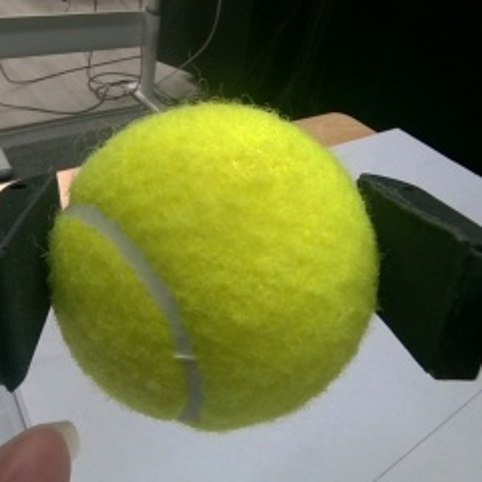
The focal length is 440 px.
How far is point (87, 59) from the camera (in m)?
2.40
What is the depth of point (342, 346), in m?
0.09
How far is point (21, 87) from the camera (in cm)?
208.4
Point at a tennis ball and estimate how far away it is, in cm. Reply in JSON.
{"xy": [211, 248], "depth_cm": 7.6}
